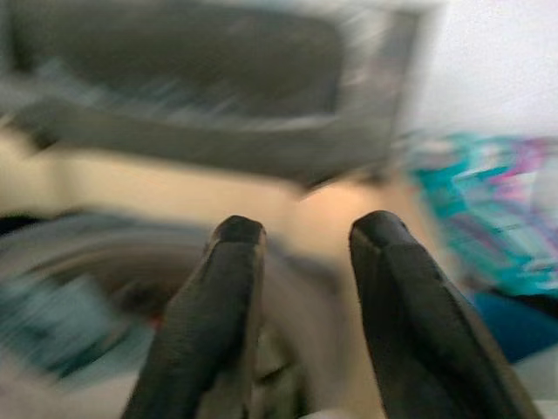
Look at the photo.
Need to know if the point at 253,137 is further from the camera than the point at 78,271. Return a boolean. False
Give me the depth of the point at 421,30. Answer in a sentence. Looking through the camera, the point at 421,30 is about 0.286 m away.
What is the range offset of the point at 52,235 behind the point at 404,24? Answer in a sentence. The difference in camera distance, the point at 52,235 minus the point at 404,24, is 0.110 m.
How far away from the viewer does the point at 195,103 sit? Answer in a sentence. Measured from the camera, the point at 195,103 is 0.337 m away.
